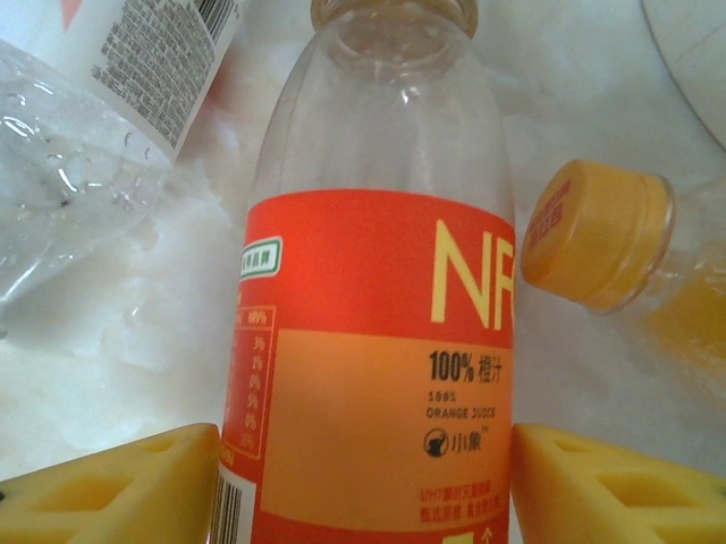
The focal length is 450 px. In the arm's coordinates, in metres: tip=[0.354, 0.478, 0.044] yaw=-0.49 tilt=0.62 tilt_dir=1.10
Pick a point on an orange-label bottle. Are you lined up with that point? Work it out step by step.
Orange-label bottle: at (369, 414)
Where the gripper would land if it went straight down: (366, 445)
Gap right in the image ~ 0.000 m
Gap up in the image ~ 0.010 m
Image right, in the arm's axes = (cos(yaw), sin(yaw)) = (cos(-0.49), sin(-0.49)) = (0.882, -0.471)
Image up, in the arm's axes = (-sin(yaw), cos(yaw)) = (0.471, 0.882)
Move = gap right * image right + gap up * image up = 0.000 * (0.882, -0.471) + 0.010 * (0.471, 0.882) = (0.005, 0.009) m
Goal = tip + move = (0.354, 0.478) + (0.005, 0.009) = (0.359, 0.487) m
Distance to move = sqrt(0.005**2 + 0.009**2) = 0.010 m
Lined up (within 0.02 m)? 0.010 < 0.02, so yes
